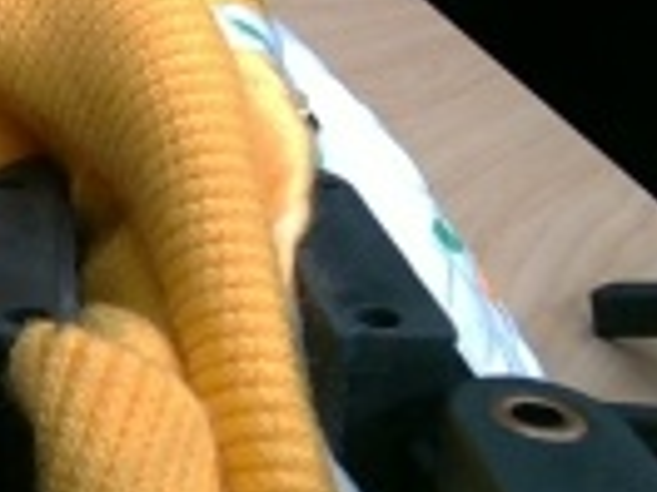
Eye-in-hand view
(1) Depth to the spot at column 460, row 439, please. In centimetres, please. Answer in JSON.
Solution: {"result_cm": 7.5}
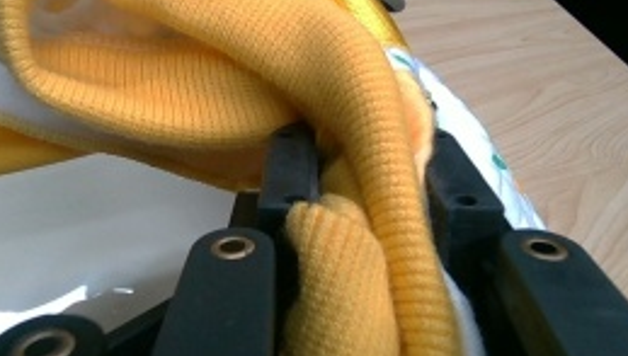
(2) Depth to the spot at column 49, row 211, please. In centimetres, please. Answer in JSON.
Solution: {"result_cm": 27.1}
